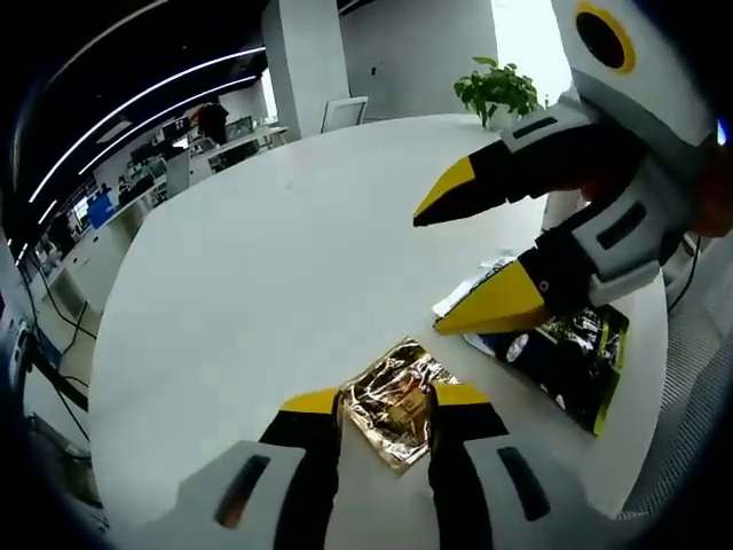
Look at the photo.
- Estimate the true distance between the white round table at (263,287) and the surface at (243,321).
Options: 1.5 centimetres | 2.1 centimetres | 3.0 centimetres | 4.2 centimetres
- 4.2 centimetres
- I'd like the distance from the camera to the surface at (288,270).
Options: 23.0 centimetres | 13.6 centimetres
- 23.0 centimetres
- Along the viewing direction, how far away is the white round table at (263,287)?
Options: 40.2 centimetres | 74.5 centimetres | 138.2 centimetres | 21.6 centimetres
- 21.6 centimetres
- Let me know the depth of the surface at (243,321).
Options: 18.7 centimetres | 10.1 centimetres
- 18.7 centimetres
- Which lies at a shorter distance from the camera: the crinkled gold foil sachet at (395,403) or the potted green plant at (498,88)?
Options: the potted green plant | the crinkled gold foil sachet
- the crinkled gold foil sachet
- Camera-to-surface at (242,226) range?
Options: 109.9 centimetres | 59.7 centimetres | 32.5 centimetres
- 32.5 centimetres
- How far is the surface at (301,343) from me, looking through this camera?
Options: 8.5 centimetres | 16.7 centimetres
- 16.7 centimetres
